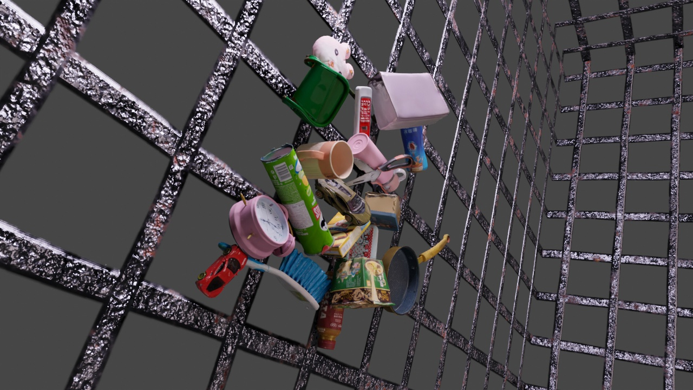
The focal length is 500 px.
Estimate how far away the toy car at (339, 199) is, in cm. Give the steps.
Edge pixels: (317, 179), (368, 221)
Real size across the view ≈ 15.5 cm
Size in the image = √((368 − 317)² + (221 − 179)²) = 66 px
Depth = focal length × real size ÷ size in the image = 500 × 15.5 ÷ 66 = 117.4 cm
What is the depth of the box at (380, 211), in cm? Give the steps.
Edge pixels: (382, 193), (382, 229)
Real size across the view ≈ 9.1 cm
Size in the image = 229 − 193 = 36 px
Depth = focal length × real size ÷ size in the image = 500 × 9.1 ÷ 36 = 126.4 cm
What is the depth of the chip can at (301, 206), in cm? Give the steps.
Edge pixels: (275, 148), (322, 254)
Real size across the view ≈ 23.7 cm
Size in the image = √((322 − 275)² + (254 − 148)²) = 116 px
Depth = focal length × real size ÷ size in the image = 500 × 23.7 ÷ 116 = 102.2 cm
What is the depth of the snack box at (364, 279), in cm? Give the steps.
Edge pixels: (326, 303), (394, 303)
Real size across the view ≈ 15.4 cm
Size in the image = 394 − 326 = 68 px
Depth = focal length × real size ÷ size in the image = 500 × 15.4 ÷ 68 = 113.2 cm
